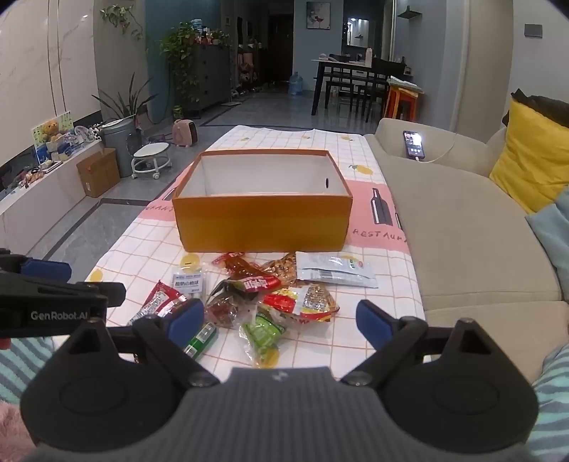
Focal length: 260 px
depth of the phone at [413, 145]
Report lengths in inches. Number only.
36.1

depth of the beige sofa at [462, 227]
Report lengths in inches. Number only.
21.5

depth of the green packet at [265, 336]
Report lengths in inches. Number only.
11.7

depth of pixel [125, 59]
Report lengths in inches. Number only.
66.5

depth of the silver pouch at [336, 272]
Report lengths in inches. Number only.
16.2

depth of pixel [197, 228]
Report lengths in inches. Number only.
17.0

